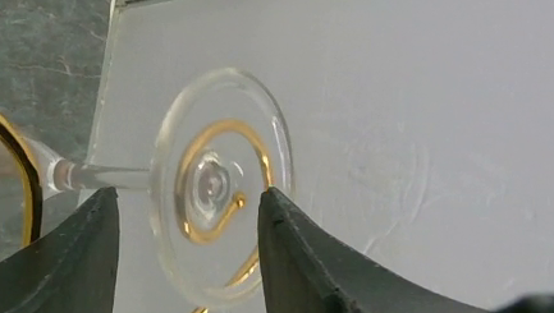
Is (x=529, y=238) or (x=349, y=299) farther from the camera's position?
(x=529, y=238)

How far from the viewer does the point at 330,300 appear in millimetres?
76

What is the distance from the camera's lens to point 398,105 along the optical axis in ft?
1.53

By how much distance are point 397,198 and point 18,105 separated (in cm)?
34.1

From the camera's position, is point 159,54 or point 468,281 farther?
point 159,54

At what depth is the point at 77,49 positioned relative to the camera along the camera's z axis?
54.3 centimetres

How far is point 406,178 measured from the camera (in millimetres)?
452

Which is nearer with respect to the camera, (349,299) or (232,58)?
(349,299)

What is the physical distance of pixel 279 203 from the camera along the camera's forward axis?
129mm

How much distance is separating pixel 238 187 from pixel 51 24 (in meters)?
0.42

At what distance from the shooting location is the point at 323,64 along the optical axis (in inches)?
19.94

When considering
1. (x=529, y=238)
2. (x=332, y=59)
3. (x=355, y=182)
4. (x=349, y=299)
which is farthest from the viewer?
(x=332, y=59)

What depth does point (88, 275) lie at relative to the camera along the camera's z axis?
0.09 meters

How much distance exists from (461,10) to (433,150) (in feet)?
0.38

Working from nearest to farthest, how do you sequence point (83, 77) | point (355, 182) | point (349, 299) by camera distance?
1. point (349, 299)
2. point (355, 182)
3. point (83, 77)

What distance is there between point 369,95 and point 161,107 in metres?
0.22

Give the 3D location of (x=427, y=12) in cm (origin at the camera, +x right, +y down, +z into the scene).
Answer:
(12.2, -11.9, 47.2)

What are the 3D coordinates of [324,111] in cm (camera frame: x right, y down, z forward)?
(4.0, -4.0, 49.6)

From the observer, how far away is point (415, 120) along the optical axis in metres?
0.46

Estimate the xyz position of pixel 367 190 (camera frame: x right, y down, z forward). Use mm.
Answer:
(71, 27, 464)

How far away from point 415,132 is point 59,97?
1.090 ft

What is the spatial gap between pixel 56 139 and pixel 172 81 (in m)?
0.14

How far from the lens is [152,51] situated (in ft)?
1.96
